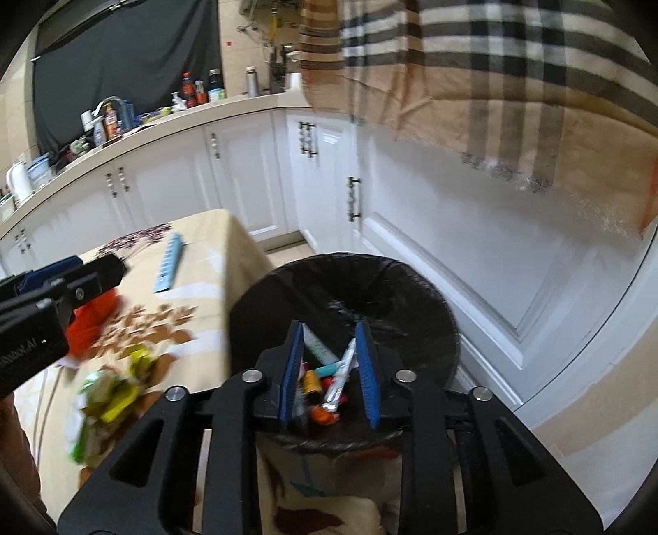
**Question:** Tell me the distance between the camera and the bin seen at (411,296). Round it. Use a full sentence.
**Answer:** The bin seen at (411,296) sits 13 inches from the camera.

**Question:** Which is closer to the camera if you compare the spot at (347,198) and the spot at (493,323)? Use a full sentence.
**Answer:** Between the spot at (347,198) and the spot at (493,323), the one that comes first in depth is the spot at (493,323).

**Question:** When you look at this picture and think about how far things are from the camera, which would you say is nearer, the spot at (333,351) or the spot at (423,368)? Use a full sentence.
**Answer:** Of the spot at (423,368) and the spot at (333,351), the one nearer the lens is the spot at (423,368).

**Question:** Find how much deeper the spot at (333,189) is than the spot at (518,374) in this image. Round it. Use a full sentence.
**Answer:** Relative to the spot at (518,374), the spot at (333,189) is further back by 18 inches.

